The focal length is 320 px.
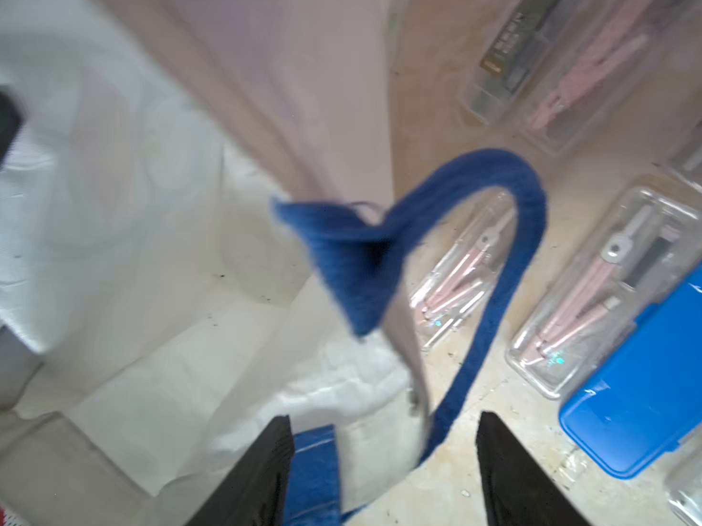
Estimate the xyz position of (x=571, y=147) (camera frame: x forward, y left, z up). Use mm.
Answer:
(218, -159, 78)

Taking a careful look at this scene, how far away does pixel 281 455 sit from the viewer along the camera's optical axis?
9.2 cm

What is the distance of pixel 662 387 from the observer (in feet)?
0.578

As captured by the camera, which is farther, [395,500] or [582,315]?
[395,500]

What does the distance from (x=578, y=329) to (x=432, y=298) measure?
0.112 m

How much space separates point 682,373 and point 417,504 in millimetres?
224

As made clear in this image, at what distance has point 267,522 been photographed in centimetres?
8.5

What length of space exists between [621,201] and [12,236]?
1.117 feet

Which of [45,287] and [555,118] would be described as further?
[555,118]

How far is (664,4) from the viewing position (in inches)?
7.36

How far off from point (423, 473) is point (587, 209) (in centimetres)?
24.4

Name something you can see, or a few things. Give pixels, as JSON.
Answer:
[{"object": "strap", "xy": [501, 281]}]

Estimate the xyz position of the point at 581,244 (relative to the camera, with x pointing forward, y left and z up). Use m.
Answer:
(0.213, -0.162, 0.012)

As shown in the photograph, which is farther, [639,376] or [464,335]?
[464,335]

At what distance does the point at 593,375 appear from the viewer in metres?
0.201

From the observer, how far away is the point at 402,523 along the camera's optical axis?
0.295m

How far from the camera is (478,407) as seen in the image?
0.836ft

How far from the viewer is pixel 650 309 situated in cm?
18.7
